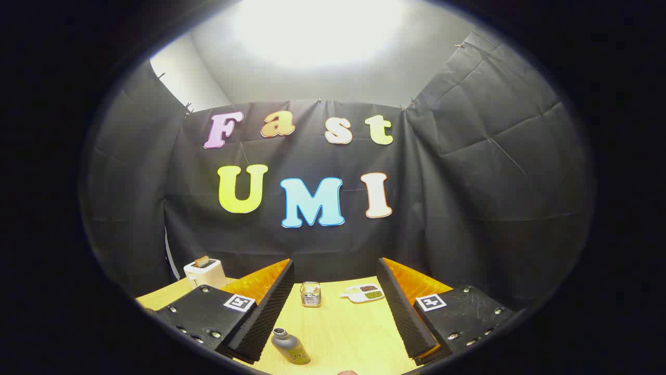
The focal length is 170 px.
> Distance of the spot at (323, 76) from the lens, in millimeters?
1866 mm
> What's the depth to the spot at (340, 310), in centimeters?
49.4 cm
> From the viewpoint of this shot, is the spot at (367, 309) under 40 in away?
yes
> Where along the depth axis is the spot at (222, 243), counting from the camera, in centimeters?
79.2 cm
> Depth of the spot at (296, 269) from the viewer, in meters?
0.808 m
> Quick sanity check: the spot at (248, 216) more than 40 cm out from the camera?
yes
